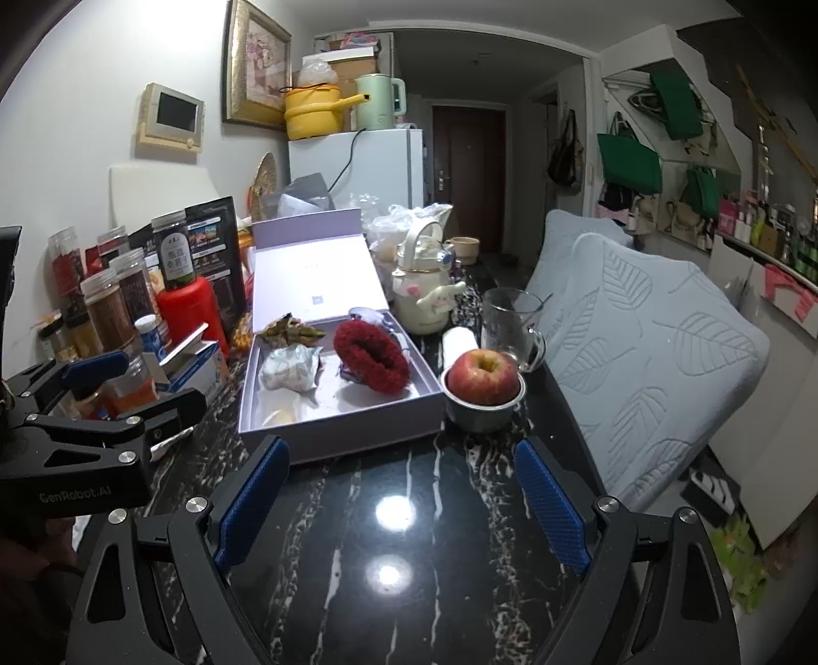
**With columns numbered from the left edge, is the column shift that would bring the red bottle near (192, 307) to the centre positive or negative?**
Positive

**To line the fluffy red scrunchie near (371, 356) up horizontally with the red bottle near (192, 307) in the image, which way should it slide, left or right?**
Left

**In image coordinates where x increases rightward, what sign, negative or positive, does the horizontal displacement from the brown patterned scrunchie near (292, 330) to the cream kettle have?**
Positive

**Sweeping your gaze from the left side of the picture, which of the brown patterned scrunchie near (292, 330) or the cream kettle would you notice earlier?**
The brown patterned scrunchie

